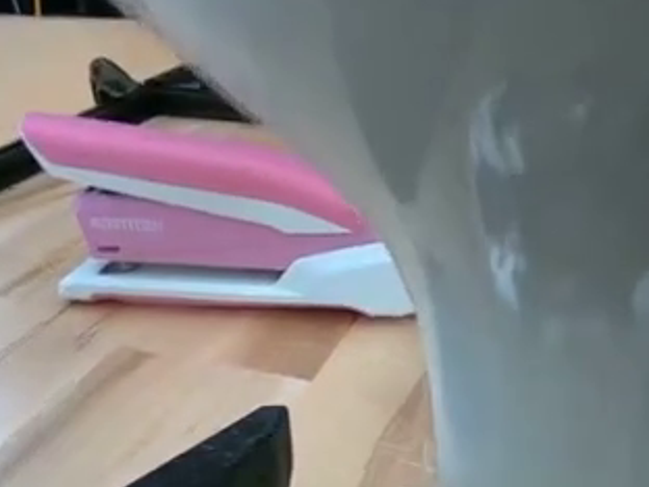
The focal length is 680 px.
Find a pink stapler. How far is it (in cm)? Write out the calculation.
Pixel: (219, 225)
Edge pixels: (211, 302), (220, 138)
Apparent span = sqrt((220 - 211)^2 + (302 - 138)^2) = 164 px
Actual span: about 6.8 cm
Depth = focal length * actual span / apparent span = 680 * 6.8 / 164 = 28.2 cm
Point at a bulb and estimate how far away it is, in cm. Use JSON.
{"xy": [631, 125], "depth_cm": 4.4}
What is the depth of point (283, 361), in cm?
26.7
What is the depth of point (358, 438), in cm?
23.0
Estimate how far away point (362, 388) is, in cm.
25.2
